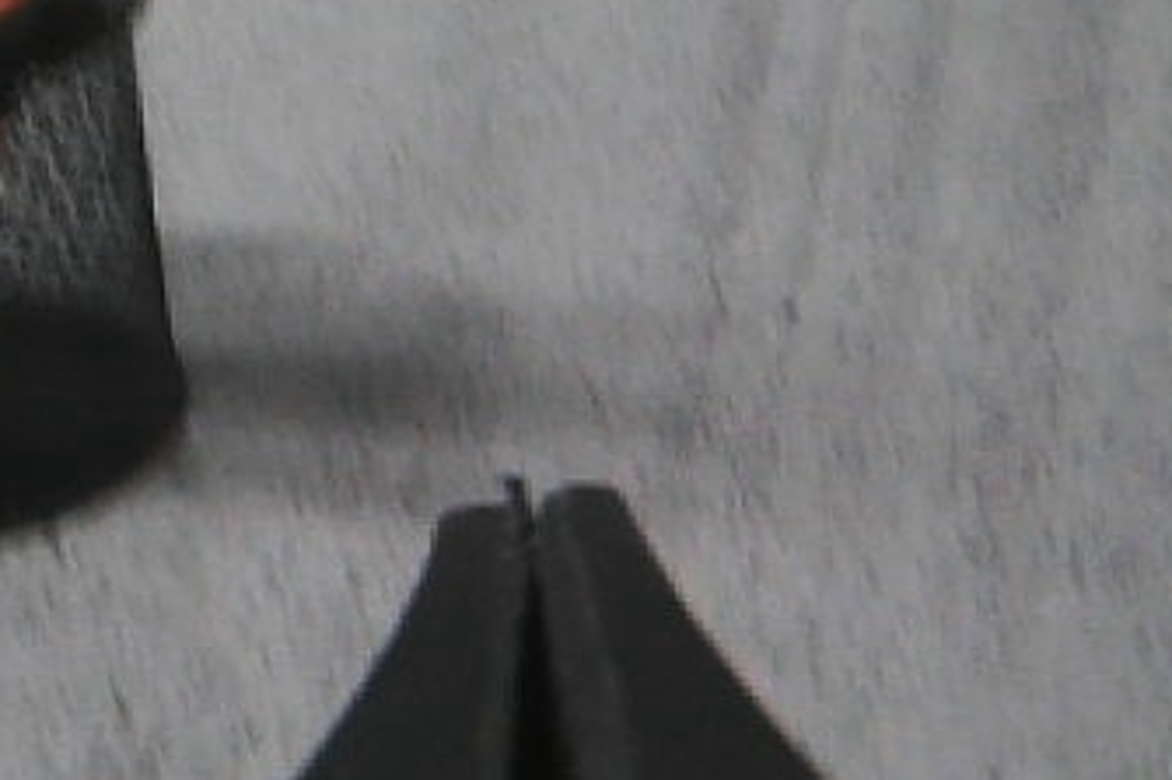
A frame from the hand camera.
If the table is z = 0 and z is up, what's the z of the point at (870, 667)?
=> Roughly 0.0 inches
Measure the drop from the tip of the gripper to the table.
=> Roughly 4.7 inches
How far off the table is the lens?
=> Roughly 8.0 inches
